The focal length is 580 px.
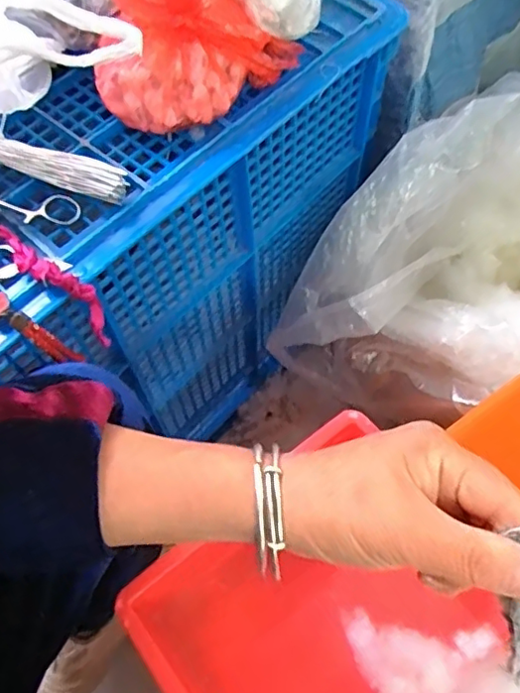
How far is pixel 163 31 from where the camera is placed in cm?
45.0

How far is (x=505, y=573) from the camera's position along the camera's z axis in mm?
237

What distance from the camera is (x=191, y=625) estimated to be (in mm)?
487

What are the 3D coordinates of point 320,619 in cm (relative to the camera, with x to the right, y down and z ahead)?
(5.0, 22.6, 48.9)

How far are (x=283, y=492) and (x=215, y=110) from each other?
329 millimetres

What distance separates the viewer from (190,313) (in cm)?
60.9

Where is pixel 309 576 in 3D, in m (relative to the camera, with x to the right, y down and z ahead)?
(0.042, 0.196, 0.502)

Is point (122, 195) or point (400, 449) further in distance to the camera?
point (122, 195)

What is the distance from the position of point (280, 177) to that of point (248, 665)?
44.6 cm

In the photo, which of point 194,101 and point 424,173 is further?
point 424,173

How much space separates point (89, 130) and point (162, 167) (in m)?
0.090

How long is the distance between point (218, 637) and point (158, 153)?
0.412 m

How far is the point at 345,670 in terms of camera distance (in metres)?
0.469

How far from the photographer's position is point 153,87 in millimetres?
453

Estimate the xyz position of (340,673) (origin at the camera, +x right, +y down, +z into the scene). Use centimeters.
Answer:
(6.4, 25.9, 46.8)

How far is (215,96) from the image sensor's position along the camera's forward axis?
18.25 inches

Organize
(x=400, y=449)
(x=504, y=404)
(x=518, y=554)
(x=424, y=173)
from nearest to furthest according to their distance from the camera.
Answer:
(x=518, y=554)
(x=400, y=449)
(x=504, y=404)
(x=424, y=173)

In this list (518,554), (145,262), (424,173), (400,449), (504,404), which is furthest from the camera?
(424,173)

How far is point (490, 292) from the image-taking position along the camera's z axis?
2.262 feet

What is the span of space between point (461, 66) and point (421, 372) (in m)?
0.358

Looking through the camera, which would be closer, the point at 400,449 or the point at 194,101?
the point at 400,449

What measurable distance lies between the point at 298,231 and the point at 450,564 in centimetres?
50.6

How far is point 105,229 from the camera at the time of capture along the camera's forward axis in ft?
1.463
